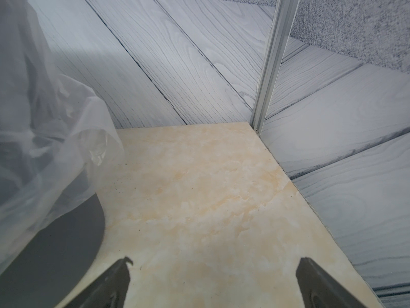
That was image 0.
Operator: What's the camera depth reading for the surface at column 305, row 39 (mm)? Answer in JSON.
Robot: {"estimate_mm": 365}
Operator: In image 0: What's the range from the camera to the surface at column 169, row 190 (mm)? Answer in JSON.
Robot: {"estimate_mm": 308}
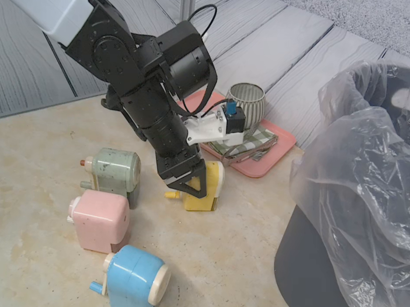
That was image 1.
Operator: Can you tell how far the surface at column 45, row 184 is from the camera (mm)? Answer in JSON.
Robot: {"estimate_mm": 503}
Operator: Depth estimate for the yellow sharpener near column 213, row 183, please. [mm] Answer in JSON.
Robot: {"estimate_mm": 487}
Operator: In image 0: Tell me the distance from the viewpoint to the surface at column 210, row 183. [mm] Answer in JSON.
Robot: {"estimate_mm": 326}
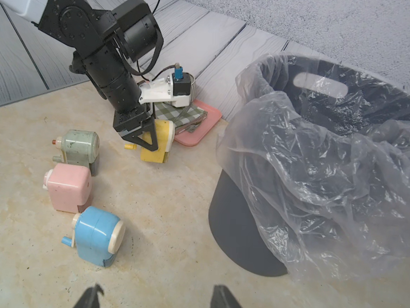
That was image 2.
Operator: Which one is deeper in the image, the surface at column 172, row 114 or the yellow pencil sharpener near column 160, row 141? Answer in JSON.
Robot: {"estimate": "surface at column 172, row 114"}
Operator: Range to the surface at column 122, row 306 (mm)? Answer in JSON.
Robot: {"estimate_mm": 332}
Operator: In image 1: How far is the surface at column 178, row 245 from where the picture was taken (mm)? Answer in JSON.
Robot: {"estimate_mm": 450}
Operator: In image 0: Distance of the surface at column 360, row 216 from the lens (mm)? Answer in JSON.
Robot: {"estimate_mm": 249}
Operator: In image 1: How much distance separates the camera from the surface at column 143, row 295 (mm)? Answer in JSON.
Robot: {"estimate_mm": 321}
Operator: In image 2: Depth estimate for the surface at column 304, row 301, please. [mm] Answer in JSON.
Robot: {"estimate_mm": 428}
